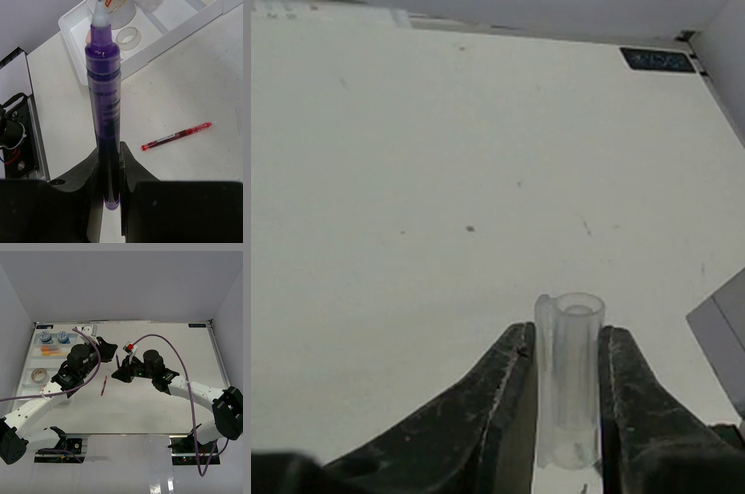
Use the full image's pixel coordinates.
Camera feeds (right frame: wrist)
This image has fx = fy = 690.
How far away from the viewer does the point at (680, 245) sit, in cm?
64.5 cm
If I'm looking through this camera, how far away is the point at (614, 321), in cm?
56.4 cm
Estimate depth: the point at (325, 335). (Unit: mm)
464 mm
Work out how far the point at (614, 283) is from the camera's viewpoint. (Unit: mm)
586 mm
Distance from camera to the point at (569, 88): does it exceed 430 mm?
Yep
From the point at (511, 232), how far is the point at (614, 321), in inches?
4.4 in
